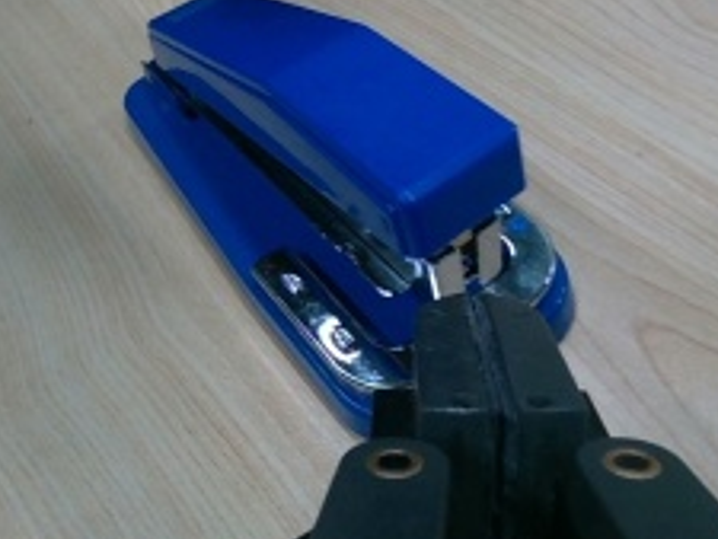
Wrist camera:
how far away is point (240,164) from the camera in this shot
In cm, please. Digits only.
17.0

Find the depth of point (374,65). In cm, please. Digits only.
11.7

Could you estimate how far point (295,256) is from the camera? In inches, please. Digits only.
5.9

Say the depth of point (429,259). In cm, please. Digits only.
11.0

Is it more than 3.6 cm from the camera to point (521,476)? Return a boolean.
true

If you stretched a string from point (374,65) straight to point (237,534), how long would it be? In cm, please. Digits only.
9.0

